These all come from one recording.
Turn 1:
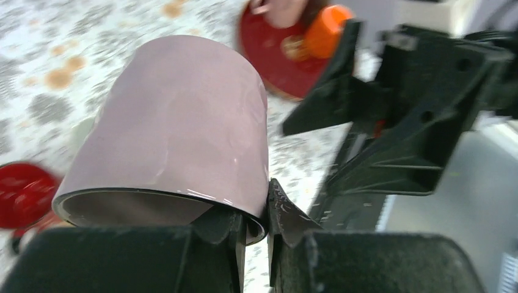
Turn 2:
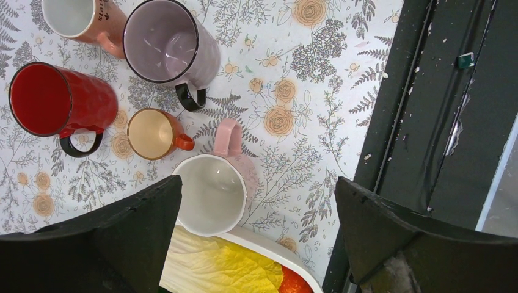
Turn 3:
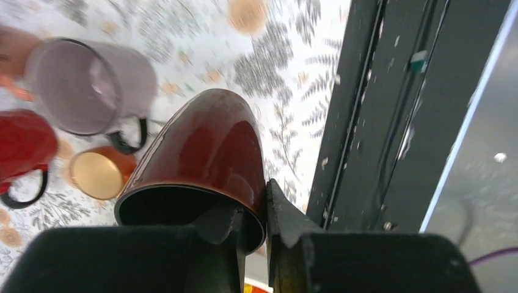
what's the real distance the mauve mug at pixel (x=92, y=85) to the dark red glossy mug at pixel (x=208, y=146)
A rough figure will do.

roughly 294 mm

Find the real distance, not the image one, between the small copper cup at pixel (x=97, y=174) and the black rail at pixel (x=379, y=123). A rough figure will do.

roughly 340 mm

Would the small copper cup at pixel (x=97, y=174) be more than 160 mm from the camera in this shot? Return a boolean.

true

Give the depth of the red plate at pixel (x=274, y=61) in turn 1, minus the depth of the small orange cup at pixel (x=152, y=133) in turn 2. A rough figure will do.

269 mm

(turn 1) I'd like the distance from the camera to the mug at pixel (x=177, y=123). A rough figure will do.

roughly 99 mm

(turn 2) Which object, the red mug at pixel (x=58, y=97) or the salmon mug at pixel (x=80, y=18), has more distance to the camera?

the red mug

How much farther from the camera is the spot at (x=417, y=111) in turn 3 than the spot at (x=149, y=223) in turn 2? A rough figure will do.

196 mm

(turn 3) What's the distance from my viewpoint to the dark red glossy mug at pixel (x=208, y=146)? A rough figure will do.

roughly 112 mm

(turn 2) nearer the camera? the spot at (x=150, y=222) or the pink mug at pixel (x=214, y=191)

the spot at (x=150, y=222)

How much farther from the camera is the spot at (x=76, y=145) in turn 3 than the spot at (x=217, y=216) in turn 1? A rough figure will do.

271 mm

